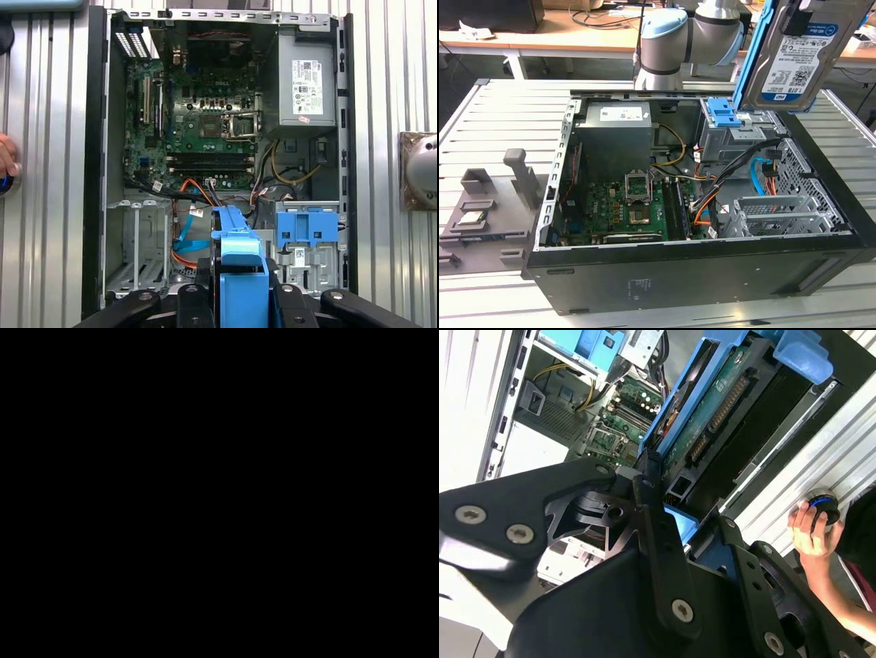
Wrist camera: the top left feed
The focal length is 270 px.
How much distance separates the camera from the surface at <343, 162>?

Approximately 14.4 inches

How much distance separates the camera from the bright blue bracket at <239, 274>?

Approximately 4.6 inches

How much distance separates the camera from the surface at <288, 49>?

Approximately 15.0 inches

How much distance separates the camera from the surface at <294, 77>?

Approximately 14.9 inches

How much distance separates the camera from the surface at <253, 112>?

Approximately 20.0 inches

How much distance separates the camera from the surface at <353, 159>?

Approximately 14.2 inches

